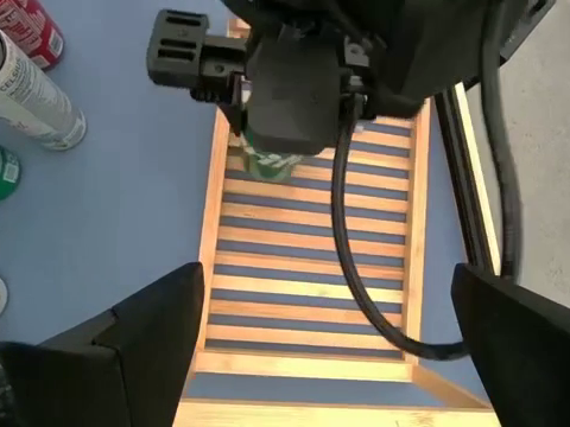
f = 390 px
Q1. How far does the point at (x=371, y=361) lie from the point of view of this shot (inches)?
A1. 17 inches.

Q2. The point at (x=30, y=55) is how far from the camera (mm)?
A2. 402 millimetres.

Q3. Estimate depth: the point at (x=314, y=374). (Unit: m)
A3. 0.40 metres.

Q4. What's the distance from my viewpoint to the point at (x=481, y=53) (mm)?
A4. 148 millimetres.

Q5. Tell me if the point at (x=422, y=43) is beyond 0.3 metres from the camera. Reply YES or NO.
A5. NO.

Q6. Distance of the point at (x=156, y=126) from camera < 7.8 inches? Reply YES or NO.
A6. NO.

